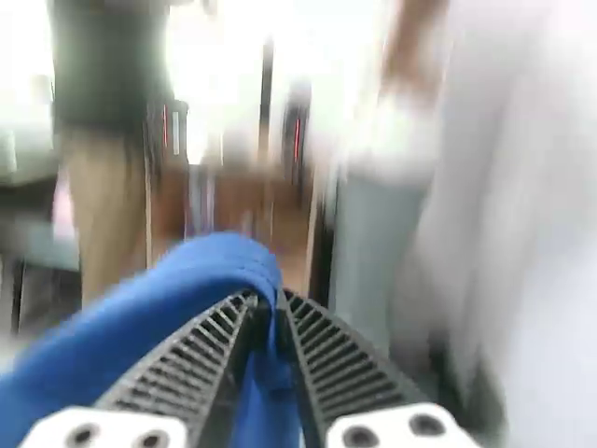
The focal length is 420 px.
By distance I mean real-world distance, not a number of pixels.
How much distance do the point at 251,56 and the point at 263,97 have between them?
0.534 ft

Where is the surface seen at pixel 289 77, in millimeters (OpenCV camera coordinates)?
(-15, -558, 1666)

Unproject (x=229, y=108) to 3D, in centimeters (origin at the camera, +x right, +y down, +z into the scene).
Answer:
(-26.0, -44.6, 171.1)

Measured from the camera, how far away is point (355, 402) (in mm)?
85

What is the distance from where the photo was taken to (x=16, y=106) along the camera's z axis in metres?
1.964

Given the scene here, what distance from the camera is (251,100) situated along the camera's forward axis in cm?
170.4

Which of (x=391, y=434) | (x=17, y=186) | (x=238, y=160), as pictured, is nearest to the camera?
(x=391, y=434)

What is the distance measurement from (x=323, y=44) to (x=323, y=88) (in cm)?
16.1

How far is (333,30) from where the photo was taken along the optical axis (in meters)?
1.605

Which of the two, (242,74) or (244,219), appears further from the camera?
(242,74)

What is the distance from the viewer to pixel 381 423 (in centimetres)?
7.3

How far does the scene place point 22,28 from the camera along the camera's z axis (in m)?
1.897

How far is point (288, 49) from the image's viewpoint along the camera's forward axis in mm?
1651

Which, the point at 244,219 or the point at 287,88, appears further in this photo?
the point at 287,88

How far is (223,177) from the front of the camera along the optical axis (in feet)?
4.572

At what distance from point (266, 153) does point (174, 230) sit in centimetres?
39.8

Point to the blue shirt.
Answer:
(121, 329)

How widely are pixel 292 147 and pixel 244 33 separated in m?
0.551
